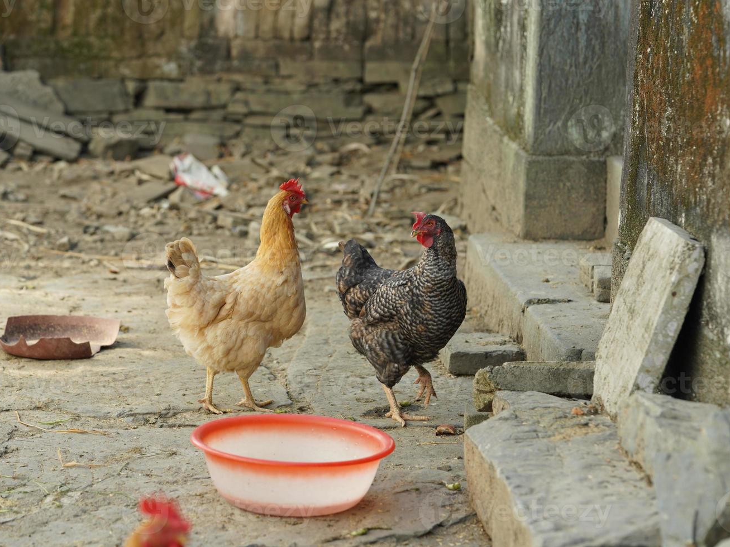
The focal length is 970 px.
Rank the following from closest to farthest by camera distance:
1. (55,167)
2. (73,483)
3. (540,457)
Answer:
1. (540,457)
2. (73,483)
3. (55,167)

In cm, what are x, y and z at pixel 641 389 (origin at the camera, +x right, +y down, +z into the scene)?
(84, 35, 290)

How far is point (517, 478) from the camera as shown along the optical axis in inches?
105

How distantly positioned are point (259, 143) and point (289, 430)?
6.80 metres

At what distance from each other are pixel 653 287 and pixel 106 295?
4.00 metres

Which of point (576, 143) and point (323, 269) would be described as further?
point (323, 269)

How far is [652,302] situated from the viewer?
3.00 m

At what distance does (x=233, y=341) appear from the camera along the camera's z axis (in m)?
4.15

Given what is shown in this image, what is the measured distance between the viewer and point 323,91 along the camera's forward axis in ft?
32.3

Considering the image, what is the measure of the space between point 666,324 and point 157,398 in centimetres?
238

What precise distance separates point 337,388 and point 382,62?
5.85 m

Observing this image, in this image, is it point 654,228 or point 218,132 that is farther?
point 218,132

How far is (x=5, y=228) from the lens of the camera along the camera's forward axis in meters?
7.53

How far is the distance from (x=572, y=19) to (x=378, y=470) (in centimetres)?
305

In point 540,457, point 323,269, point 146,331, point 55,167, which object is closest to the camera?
point 540,457

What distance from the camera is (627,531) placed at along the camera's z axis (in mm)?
2329

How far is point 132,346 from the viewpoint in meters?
5.14

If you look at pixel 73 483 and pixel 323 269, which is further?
pixel 323 269

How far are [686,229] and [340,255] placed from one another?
4.19 m

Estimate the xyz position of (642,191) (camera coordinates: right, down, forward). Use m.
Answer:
(1.05, -0.31, 3.62)

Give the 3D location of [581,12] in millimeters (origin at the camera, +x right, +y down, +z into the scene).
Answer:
(1205, -1452, 5334)

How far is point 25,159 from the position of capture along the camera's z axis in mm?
9356

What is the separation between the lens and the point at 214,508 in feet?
10.3
